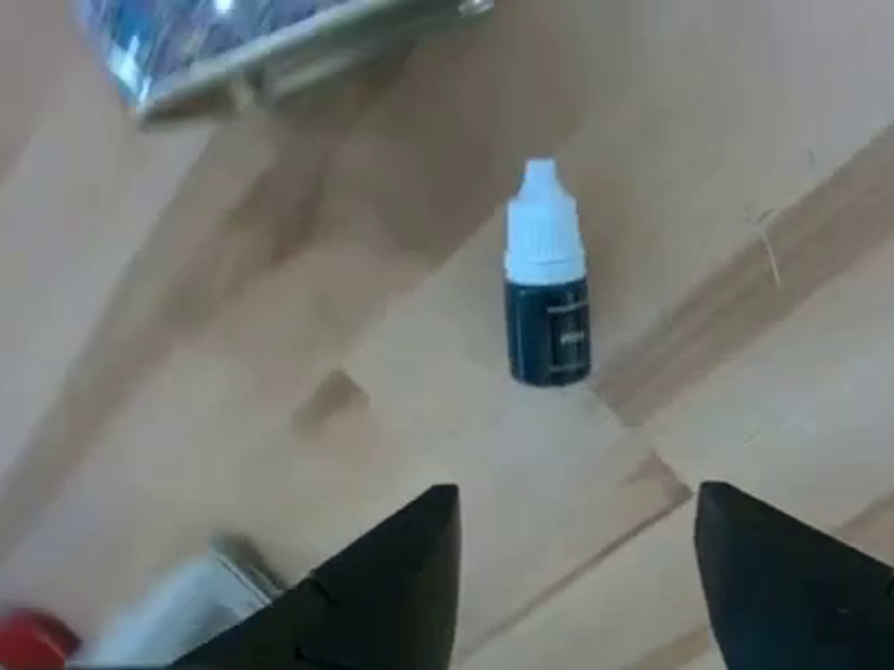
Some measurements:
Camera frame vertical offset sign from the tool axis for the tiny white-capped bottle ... up
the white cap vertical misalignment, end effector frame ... up 3.3 centimeters
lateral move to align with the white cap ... left 0.8 centimeters
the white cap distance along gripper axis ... 5.8 centimeters
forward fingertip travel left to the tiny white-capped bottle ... 5.7 centimeters
